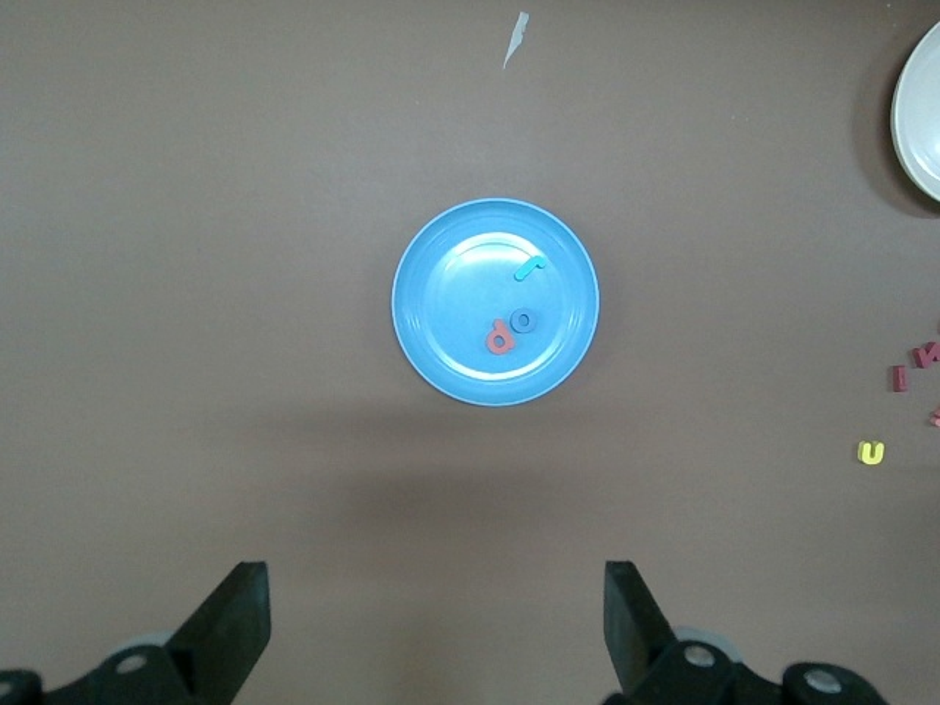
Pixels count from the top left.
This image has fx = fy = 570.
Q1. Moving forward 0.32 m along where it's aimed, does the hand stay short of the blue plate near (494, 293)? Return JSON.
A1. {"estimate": true}

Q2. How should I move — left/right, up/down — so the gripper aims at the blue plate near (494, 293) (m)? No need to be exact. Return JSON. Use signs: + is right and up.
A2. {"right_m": 0.03, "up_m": 0.09}

